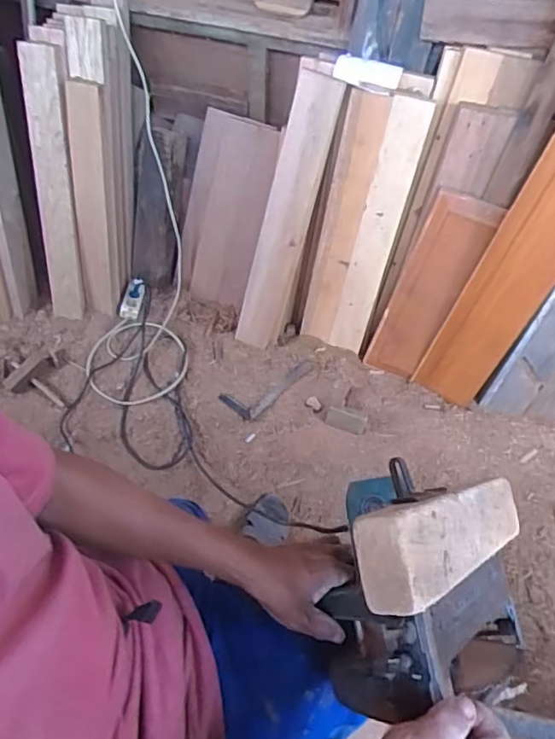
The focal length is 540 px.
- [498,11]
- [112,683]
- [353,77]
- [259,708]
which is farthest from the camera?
[353,77]

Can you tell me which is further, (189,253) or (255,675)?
(189,253)

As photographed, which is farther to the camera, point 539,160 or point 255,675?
point 539,160

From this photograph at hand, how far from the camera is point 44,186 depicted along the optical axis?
1381mm

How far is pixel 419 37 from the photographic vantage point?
1250 mm

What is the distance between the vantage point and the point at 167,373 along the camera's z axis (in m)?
1.576

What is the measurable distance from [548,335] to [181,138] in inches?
45.95

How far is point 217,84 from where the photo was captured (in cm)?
149.4

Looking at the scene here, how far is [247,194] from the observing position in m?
1.529

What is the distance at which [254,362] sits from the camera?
1623mm

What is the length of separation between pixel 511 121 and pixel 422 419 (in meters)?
0.831

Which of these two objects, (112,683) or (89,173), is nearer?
(112,683)

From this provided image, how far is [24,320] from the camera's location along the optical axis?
5.226ft

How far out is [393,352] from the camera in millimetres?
1611

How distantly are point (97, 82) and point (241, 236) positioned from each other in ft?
1.759

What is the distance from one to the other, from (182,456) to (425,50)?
118.3 centimetres

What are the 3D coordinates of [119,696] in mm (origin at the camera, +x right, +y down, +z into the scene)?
(-130, 271, 446)

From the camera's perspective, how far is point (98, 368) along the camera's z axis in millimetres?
1559

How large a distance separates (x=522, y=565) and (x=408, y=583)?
128.5cm

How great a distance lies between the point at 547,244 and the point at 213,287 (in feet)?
3.088

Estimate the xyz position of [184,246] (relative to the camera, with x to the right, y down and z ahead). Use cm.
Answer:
(-28.5, -38.0, 165.8)

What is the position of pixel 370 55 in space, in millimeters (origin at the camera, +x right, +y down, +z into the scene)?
(225, -761, 1306)

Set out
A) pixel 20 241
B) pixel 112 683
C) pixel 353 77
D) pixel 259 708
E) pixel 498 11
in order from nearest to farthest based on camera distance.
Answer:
pixel 112 683
pixel 259 708
pixel 498 11
pixel 353 77
pixel 20 241
